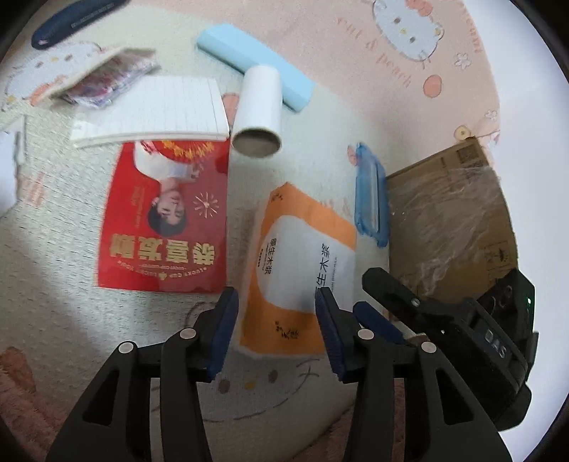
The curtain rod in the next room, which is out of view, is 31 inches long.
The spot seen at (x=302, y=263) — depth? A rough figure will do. 5 in
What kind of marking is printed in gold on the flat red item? Lettering that looks like East Asian characters
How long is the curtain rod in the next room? The curtain rod is 31 inches long.
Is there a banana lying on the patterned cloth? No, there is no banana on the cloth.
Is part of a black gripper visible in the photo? Yes, black gripper parts are visible along the lower edge.
